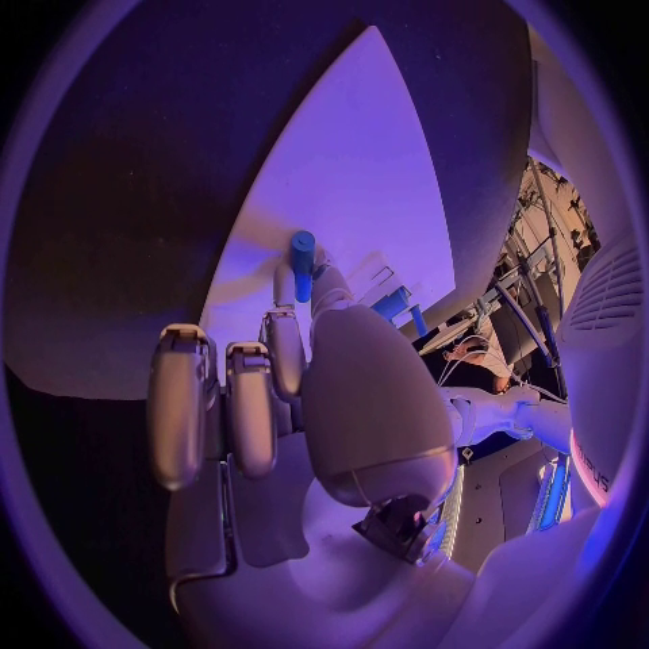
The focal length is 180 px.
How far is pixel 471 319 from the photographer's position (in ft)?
4.080

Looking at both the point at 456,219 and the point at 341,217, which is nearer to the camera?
the point at 341,217

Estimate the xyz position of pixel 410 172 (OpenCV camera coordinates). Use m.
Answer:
(0.058, -0.077, 0.093)

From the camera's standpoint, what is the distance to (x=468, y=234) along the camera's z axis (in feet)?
0.566

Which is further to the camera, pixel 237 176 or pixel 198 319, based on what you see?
pixel 198 319

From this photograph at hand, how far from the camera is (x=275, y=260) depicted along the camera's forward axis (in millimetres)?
119

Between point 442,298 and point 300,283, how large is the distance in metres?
0.357

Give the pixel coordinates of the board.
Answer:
[365, 177]

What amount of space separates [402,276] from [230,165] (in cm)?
19.1

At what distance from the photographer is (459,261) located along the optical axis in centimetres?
22.4

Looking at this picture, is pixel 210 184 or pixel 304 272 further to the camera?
pixel 304 272

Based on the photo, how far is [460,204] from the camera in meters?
0.128

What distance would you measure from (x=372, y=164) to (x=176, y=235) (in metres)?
0.114

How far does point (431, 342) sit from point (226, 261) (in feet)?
6.327

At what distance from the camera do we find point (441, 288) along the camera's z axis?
0.285m

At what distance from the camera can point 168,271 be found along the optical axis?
0.092m

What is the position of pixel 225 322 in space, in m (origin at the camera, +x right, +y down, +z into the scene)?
(-0.086, -0.001, 0.154)

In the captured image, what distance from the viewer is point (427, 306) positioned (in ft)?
1.083
